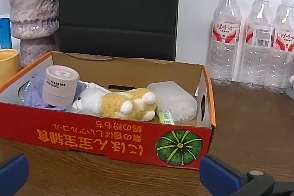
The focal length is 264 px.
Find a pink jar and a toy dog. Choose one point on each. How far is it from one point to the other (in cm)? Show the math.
Pink jar: pixel (60, 88), depth ≈ 41.0 cm
Toy dog: pixel (118, 105), depth ≈ 38.5 cm
Difference across the image ≈ 9.5 cm
Depth difference = 41.0 - 38.5 = 2.5 cm
Distance = √(difference across the image² + depth difference²) = √(9.5² + 2.5²) = 9.8 cm
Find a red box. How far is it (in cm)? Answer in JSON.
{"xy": [101, 140], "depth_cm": 34.7}
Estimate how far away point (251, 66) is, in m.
0.558
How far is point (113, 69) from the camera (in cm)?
54.7
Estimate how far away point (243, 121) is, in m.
0.444
